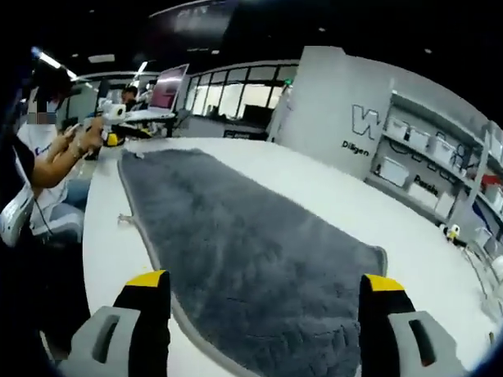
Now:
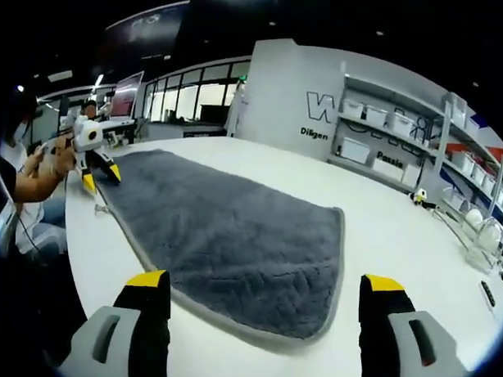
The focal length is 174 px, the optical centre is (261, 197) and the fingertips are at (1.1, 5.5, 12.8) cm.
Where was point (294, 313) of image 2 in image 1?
[325, 373]
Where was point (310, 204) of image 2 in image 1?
[356, 241]
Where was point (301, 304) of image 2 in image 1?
[334, 363]
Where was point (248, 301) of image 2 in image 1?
[282, 358]
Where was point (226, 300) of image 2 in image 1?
[258, 356]
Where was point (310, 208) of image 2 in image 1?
[354, 245]
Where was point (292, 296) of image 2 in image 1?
[326, 354]
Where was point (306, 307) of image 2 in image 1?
[338, 367]
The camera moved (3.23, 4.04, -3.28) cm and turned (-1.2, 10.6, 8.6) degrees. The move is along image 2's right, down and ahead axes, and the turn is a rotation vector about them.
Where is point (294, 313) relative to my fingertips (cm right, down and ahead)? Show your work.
In image 1: (325, 373)
Lens distortion: too large to triangulate
Depth by eye ≈ 13.4 cm
Right of the camera ≈ 3.1 cm
Down from the camera ≈ 10.8 cm
Offset = (right, down, depth) − fingertips = (3.1, 10.8, 13.4) − (1.1, 5.5, 12.8) = (2.0, 5.3, 0.6) cm
Between the fingers? no
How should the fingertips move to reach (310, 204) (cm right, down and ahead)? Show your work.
In image 1: (356, 241)
Lens distortion: too large to triangulate
Depth by eye ≈ 37.0 cm
Right of the camera ≈ 10.8 cm
Down from the camera ≈ 1.6 cm
Offset = (right, down, depth) − fingertips = (10.8, 1.6, 37.0) − (1.1, 5.5, 12.8) = (9.7, -3.9, 24.2) cm
Between the fingers? no
